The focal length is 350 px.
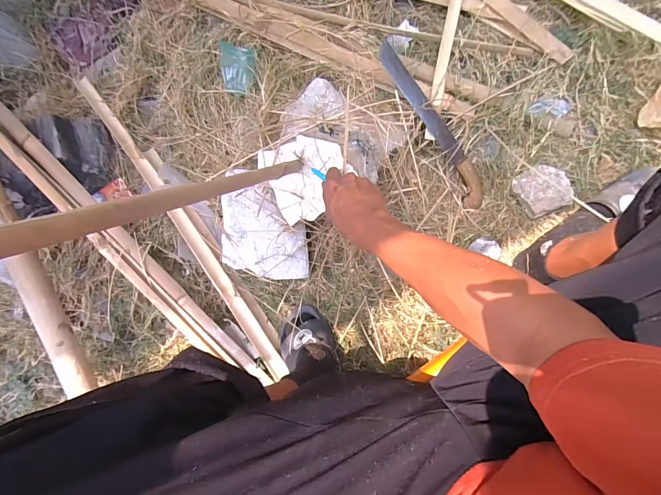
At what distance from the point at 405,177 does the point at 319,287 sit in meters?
0.26

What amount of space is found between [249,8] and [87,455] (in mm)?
714

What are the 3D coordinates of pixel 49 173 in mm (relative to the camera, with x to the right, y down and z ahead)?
(-496, -130, 616)

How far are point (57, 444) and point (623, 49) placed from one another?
869 millimetres

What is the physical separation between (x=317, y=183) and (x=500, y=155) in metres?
0.34

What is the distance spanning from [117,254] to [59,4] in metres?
0.54

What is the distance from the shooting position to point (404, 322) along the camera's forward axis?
2.083ft

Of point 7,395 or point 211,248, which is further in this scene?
point 7,395

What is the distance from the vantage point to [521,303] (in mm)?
249

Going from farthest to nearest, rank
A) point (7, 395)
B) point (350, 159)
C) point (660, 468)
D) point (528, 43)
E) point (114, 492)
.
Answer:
1. point (7, 395)
2. point (528, 43)
3. point (350, 159)
4. point (114, 492)
5. point (660, 468)

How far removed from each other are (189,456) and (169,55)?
2.295 feet

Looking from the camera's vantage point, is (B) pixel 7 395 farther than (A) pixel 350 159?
Yes

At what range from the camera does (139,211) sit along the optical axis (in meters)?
0.27

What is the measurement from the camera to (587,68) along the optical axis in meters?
0.58

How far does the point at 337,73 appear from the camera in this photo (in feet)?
2.07

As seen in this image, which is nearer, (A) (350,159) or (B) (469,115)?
(A) (350,159)

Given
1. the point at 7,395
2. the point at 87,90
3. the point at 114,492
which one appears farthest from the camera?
the point at 7,395

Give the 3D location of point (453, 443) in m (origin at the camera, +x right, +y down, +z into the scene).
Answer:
(0.109, 0.175, 0.312)

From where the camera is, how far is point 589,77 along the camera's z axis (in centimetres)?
57.9

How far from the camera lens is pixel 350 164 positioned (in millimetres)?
532

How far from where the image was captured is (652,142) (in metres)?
0.55

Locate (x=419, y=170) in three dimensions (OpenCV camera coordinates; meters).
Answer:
(0.161, -0.140, 0.632)

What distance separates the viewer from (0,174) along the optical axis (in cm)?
61.1
